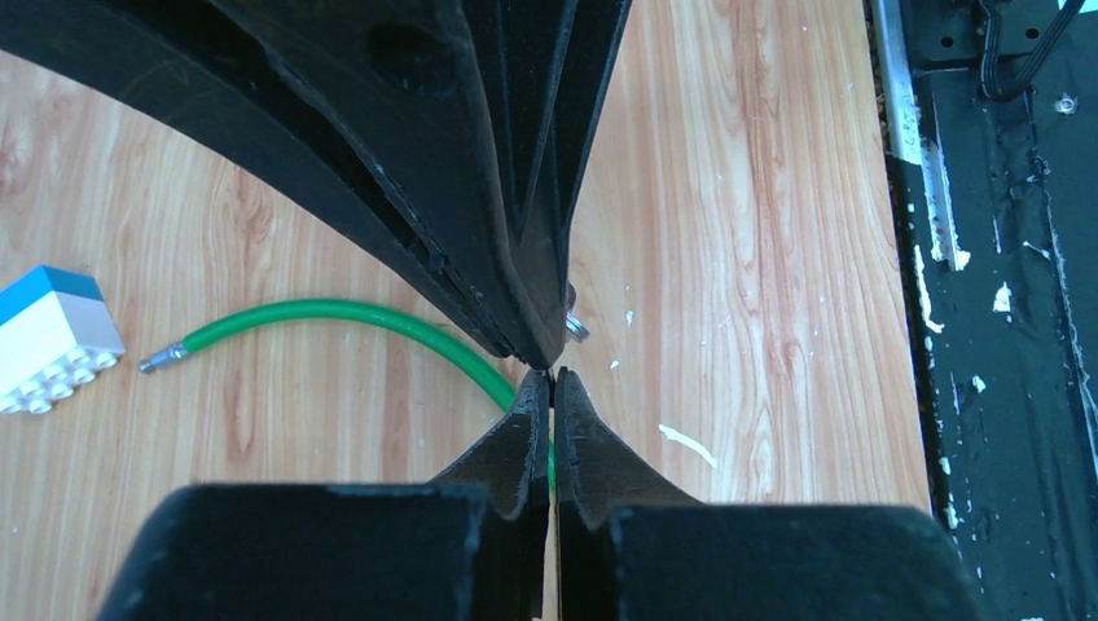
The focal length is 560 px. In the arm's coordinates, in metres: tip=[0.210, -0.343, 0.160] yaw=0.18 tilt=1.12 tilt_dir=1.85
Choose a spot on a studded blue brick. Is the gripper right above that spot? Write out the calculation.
Studded blue brick: pixel (47, 278)
Spot straight below the gripper: (553, 381)
Offset right in the picture ≈ -0.319 m
Offset up in the picture ≈ 0.070 m
Picture right, in the arm's axes = (cos(yaw), sin(yaw)) = (cos(0.18), sin(0.18)) = (0.984, 0.179)
Picture up, in the arm's axes = (-sin(yaw), cos(yaw)) = (-0.179, 0.984)
Move = offset right × picture right + offset up × picture up = -0.319 × (0.984, 0.179) + 0.070 × (-0.179, 0.984) = (-0.326, 0.012) m
New position = tip + move = (0.210, -0.343) + (-0.326, 0.012) = (-0.116, -0.331) m
Distance to move = √((-0.326)² + 0.012²) = 0.326 m
Lined up (within 0.02 m)? 0.326 ≥ 0.02, so no
